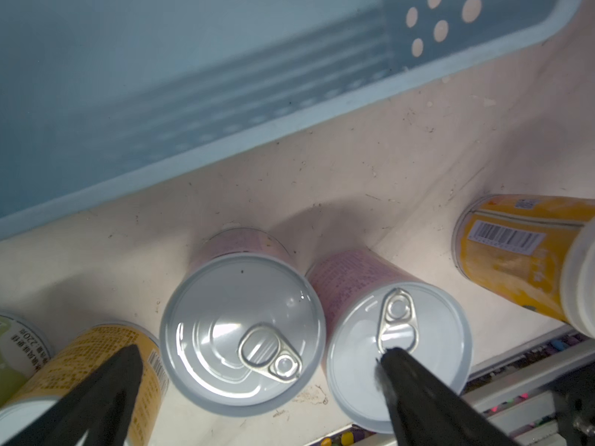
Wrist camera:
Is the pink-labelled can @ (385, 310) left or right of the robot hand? right
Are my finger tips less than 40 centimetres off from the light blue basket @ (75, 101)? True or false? true
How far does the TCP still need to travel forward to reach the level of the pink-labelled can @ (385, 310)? 2.6 centimetres
